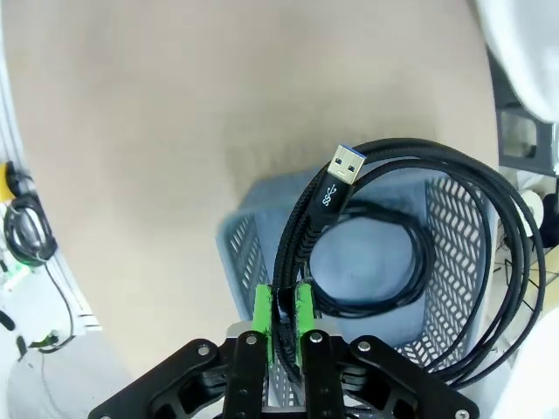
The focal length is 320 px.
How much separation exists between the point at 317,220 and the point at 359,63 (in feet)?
0.785

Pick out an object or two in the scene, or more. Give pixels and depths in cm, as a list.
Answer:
- basket (450,219): 29.1 cm

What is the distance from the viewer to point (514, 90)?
28.1 cm

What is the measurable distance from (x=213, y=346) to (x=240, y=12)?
30.5cm

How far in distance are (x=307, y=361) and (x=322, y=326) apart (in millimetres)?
22

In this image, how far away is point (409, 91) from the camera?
0.990 feet

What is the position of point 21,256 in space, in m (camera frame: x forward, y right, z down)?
(0.492, -0.530, 0.083)

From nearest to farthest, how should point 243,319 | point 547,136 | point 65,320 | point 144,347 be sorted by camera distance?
point 243,319 → point 144,347 → point 65,320 → point 547,136

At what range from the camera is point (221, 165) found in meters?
0.331

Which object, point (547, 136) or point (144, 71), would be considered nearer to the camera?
point (144, 71)

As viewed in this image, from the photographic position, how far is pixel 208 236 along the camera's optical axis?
1.180 feet

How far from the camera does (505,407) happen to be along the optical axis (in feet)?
1.897

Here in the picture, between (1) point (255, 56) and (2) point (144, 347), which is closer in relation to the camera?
(1) point (255, 56)

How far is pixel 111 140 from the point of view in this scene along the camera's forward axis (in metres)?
0.318

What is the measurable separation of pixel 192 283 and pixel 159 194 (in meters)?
0.120

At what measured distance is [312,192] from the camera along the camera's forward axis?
128 millimetres

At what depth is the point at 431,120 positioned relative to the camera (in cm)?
31.2

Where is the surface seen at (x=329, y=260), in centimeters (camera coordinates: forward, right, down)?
(36.9, 6.0, 5.3)
